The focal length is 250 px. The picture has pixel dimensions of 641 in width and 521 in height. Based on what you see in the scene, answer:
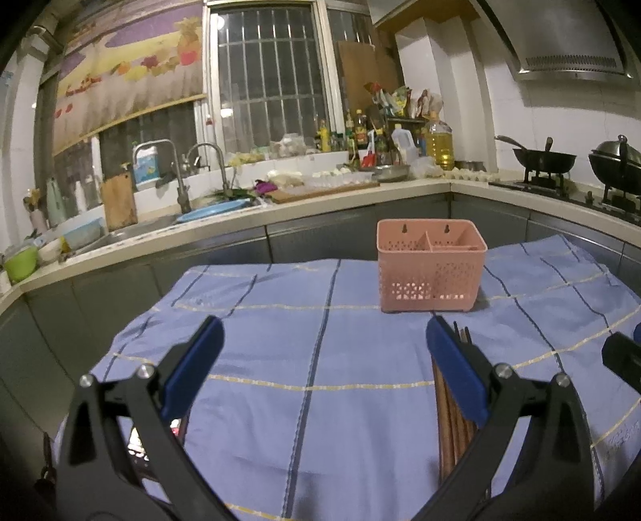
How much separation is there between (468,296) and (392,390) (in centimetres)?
18.8

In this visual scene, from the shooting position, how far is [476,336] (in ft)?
0.919

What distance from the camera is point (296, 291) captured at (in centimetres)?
44.3

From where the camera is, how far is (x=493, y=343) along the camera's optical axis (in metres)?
0.259

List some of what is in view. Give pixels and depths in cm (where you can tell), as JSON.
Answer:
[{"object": "basket", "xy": [431, 267], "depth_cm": 31.8}, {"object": "sink", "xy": [137, 230]}, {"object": "chopsticks", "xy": [453, 413], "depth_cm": 18.4}]

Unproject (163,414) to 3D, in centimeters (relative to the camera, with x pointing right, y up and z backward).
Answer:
(-5.0, -4.9, -5.2)

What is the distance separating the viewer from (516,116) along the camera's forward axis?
85.6 cm

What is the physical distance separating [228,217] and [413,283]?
1.805 ft

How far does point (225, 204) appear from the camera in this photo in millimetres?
913

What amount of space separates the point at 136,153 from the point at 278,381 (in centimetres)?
97.9

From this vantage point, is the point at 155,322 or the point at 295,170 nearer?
the point at 155,322

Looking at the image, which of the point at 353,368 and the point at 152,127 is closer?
the point at 353,368

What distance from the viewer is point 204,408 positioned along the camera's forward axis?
21.9cm

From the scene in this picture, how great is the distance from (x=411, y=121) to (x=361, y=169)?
1.629ft

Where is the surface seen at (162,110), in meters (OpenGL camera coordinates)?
(-0.854, 0.756, -0.934)

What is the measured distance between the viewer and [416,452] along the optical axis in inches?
6.29

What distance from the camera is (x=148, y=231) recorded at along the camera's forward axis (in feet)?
2.485
